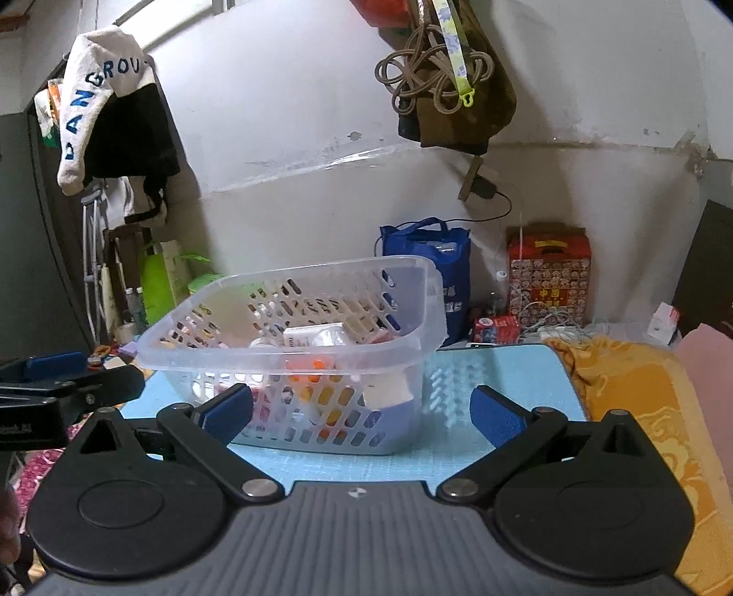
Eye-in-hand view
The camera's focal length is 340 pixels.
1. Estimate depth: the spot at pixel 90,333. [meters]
Depth: 1.912 m.
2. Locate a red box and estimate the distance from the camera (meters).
548,275, 0.885 m
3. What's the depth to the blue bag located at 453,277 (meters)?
The blue bag located at 453,277 sits about 0.860 m away.
